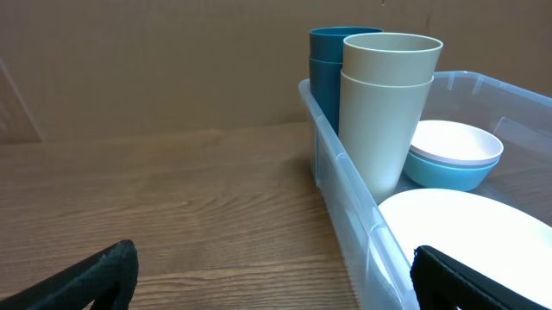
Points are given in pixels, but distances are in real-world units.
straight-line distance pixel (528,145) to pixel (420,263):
37.0 centimetres
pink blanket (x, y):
not in frame
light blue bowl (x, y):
(448,175)
